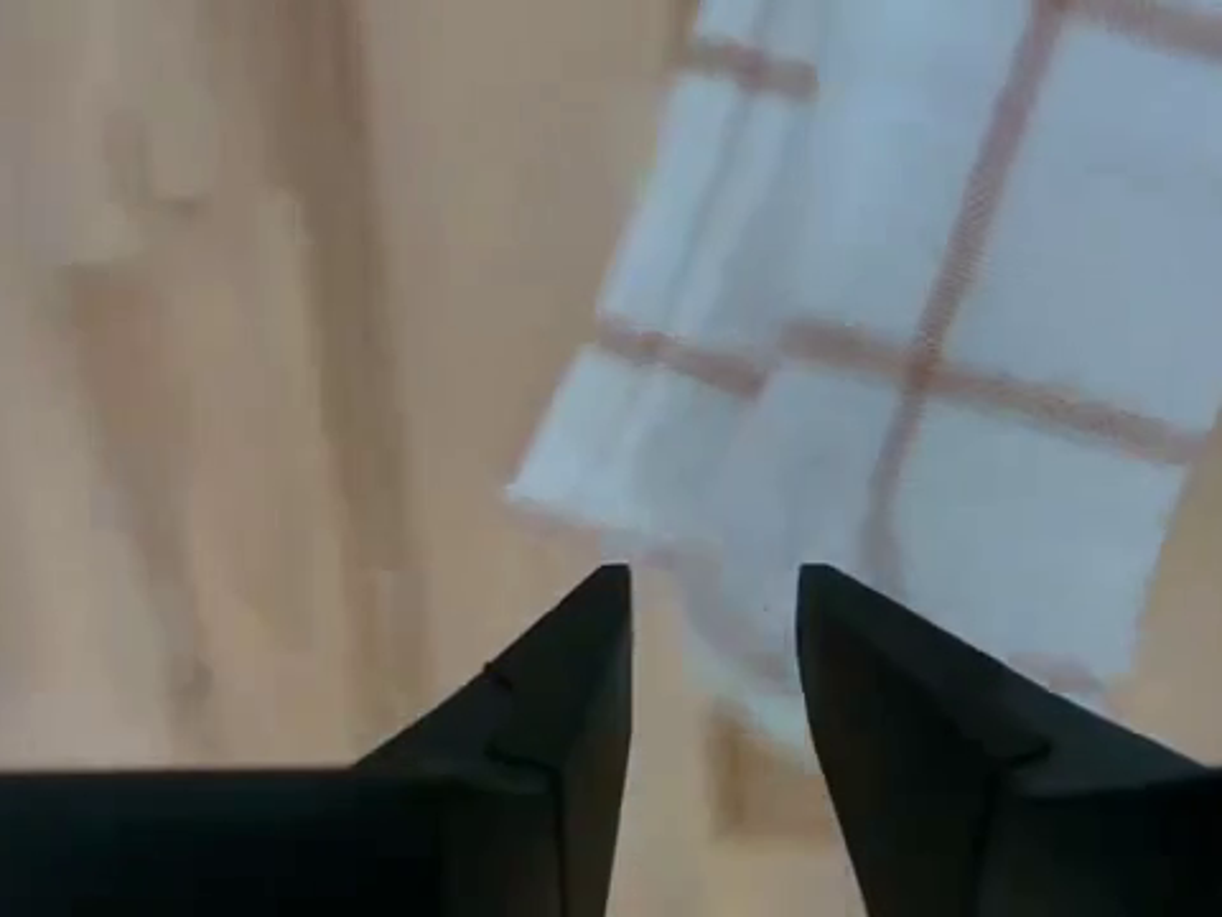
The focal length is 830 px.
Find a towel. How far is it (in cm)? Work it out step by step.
Pixel: (973, 334)
Endpoints: (654, 165), (1210, 424)
Size in the image = sqrt((1210 - 654)**2 + (424 - 165)**2) = 613 px
True size ~ 12.6 cm
Distance from the camera = focal length * true size / size in the image = 830 * 12.6 / 613 = 17.1 cm
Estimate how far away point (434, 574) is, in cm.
21.3
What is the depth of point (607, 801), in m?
0.080
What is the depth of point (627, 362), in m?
0.188
